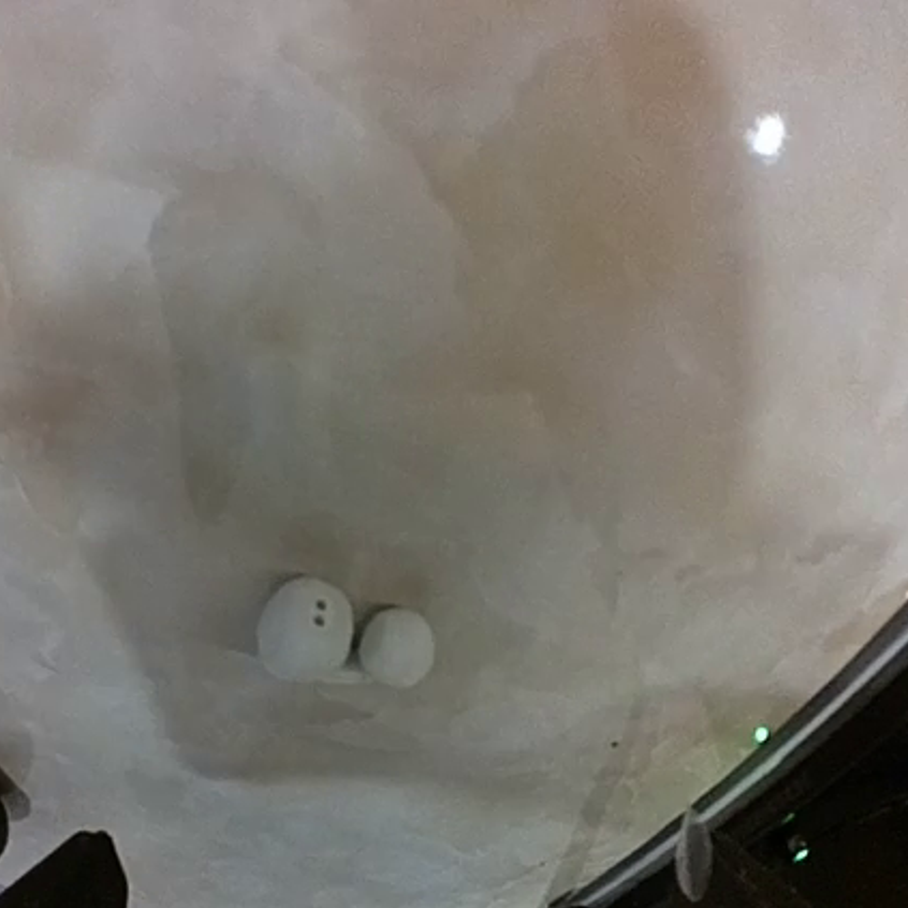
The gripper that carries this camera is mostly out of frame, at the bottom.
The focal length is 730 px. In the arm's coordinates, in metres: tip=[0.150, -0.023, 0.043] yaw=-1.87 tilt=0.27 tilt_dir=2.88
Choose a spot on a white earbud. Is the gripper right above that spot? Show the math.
White earbud: pixel (305, 625)
Where the gripper would land: (394, 696)
Offset right in the image: about -0.013 m
Offset up in the image: about 0.016 m
Image right, in the arm's axes = (cos(yaw), sin(yaw)) = (cos(-1.87), sin(-1.87)) = (-0.295, -0.956)
Image up, in the arm's axes = (-sin(yaw), cos(yaw)) = (0.956, -0.295)
Move = offset right * image right + offset up * image up = -0.013 * (-0.295, -0.956) + 0.016 * (0.956, -0.295) = (0.019, 0.008) m
Goal = tip + move = (0.150, -0.023) + (0.019, 0.008) = (0.169, -0.015) m
Distance to move = sqrt(0.019^2 + 0.008^2) = 0.021 m
Lined up (within 0.02 m)? 0.021 >= 0.02, so no
